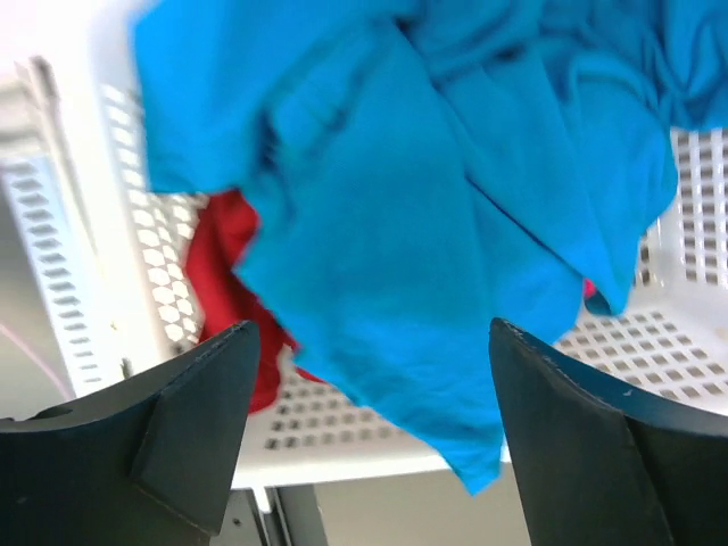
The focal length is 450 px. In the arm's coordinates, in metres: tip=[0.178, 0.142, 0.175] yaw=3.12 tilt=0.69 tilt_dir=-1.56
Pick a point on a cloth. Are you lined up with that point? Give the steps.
Cloth: at (456, 159)
Going straight down, the gripper lands at: (374, 315)
Gap right in the picture ~ 0.030 m
Gap up in the picture ~ 0.058 m
Picture right, in the arm's axes = (cos(yaw), sin(yaw)) = (cos(3.12), sin(3.12)) = (-1.000, 0.022)
Picture up, in the arm's axes = (-sin(yaw), cos(yaw)) = (-0.022, -1.000)
Move = gap right * picture right + gap up * picture up = 0.030 * (-1.000, 0.022) + 0.058 * (-0.022, -1.000) = (-0.031, -0.057) m
New position = tip + move = (0.178, 0.142) + (-0.031, -0.057) = (0.147, 0.085) m
Distance to move = sqrt((-0.031)**2 + (-0.057)**2) = 0.065 m
Lined up (within 0.02 m)? 0.065 >= 0.02, so no
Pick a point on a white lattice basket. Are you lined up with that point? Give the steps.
White lattice basket: at (668, 346)
Going straight down, the gripper lands at: (374, 315)
Gap right in the picture ~ 0.164 m
Gap up in the picture ~ -0.041 m
Picture right, in the arm's axes = (cos(yaw), sin(yaw)) = (cos(3.12), sin(3.12)) = (-1.000, 0.022)
Picture up, in the arm's axes = (-sin(yaw), cos(yaw)) = (-0.022, -1.000)
Move = gap right * picture right + gap up * picture up = 0.164 * (-1.000, 0.022) + (-0.041) * (-0.022, -1.000) = (-0.163, 0.045) m
New position = tip + move = (0.178, 0.142) + (-0.163, 0.045) = (0.015, 0.187) m
Distance to move = sqrt((-0.163)**2 + 0.045**2) = 0.169 m
Lined up (within 0.02 m)? 0.169 >= 0.02, so no
